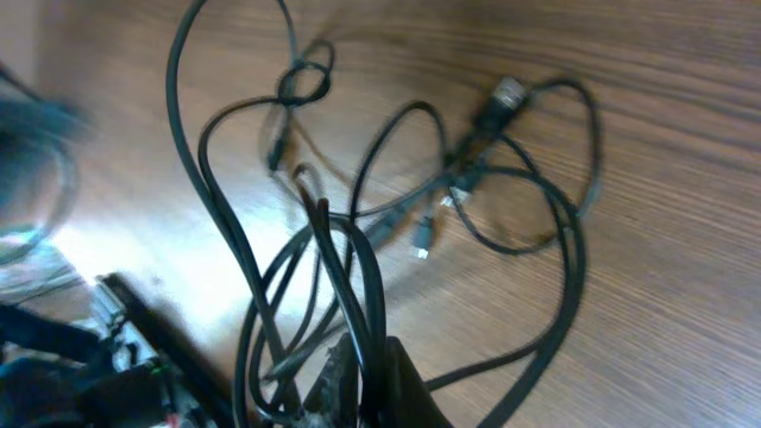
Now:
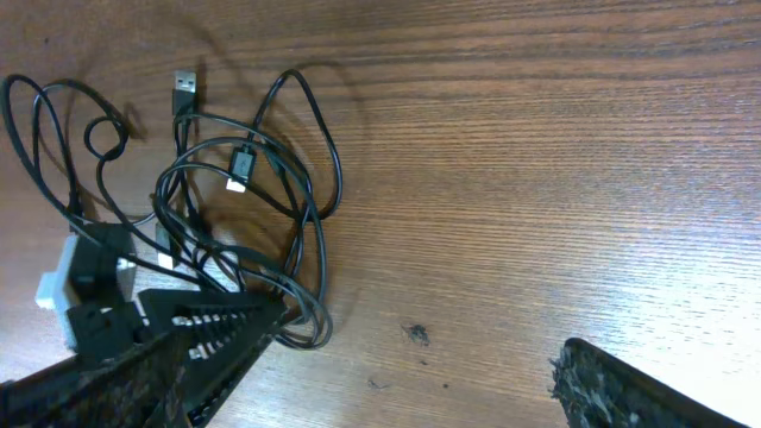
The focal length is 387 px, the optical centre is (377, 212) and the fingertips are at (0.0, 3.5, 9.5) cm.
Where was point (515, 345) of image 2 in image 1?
out of view
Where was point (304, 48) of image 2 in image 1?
[674, 74]
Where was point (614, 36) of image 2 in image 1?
out of view
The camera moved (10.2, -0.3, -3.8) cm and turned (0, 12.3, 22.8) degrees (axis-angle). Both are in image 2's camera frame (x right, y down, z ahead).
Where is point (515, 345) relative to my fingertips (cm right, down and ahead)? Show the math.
Same point in image 1: out of view, so can't triangulate
Depth by eye ≈ 22.7 cm
Right of the camera = (x − centre x) × depth / focal length = (515 − 377) × 22.7 / 387 = 8.1 cm
Down from the camera = (y − centre y) × depth / focal length = (345 − 212) × 22.7 / 387 = 7.8 cm
Offset = (right, down, depth) − fingertips = (8.1, 7.8, 22.7) − (0.0, 3.5, 9.5) = (8.1, 4.3, 13.2) cm
Is that point where the fingertips would close? no
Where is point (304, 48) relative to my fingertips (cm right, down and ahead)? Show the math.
Same point in image 1: (674, 74)
Lens distortion: small
Without the rotation = (674, 74) rotated by (0, -12.3, -22.8) degrees = (496, 11)
Disparity in x = 496 − 304 = 192 px
Pixels from centre = 496 − 377 = 119 px
Depth = (focal length × move right − pixels from centre × move ahead) / disparity = (387 × 10.2 − 119 × (-3.8)) / 192 = (3947.4 − (-452.2)) / 192 = 4399.6 / 192 = 22.9 cm
Right of the camera = (x − centre x) × depth / focal length = (304 − 377) × 22.9 / 387 = -4.3 cm
Down from the camera = (y − centre y) × depth / focal length = (48 − 212) × 22.9 / 387 = -9.7 cm
Offset = (right, down, depth) − fingertips = (-4.3, -9.7, 22.9) − (0.0, 3.5, 9.5) = (-4.3, -13.2, 13.4) cm
Is that point where the fingertips would close? no
